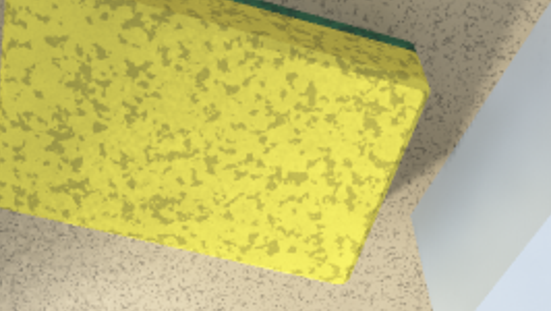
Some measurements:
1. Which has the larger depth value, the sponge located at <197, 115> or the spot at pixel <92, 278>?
the spot at pixel <92, 278>
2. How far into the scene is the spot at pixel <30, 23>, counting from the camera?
about 188 mm
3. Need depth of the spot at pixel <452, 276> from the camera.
about 205 mm
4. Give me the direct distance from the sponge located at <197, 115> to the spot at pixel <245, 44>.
about 23 mm
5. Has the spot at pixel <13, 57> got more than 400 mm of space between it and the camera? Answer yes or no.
no
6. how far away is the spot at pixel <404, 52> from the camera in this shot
about 210 mm
